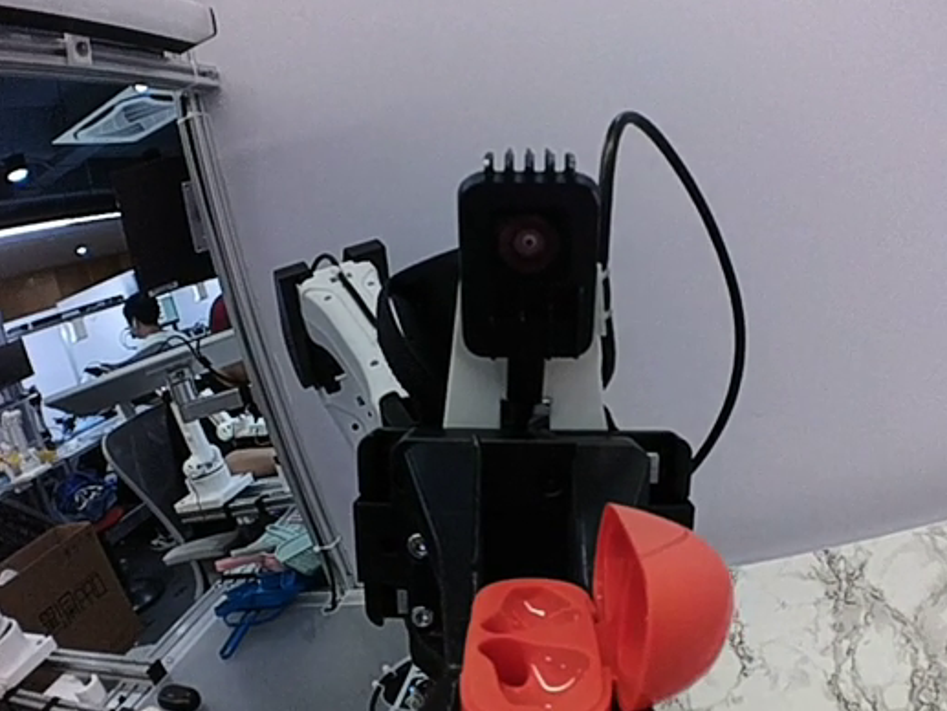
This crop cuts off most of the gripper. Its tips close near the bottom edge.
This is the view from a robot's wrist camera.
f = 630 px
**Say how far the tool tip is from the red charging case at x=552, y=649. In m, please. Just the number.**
0.018

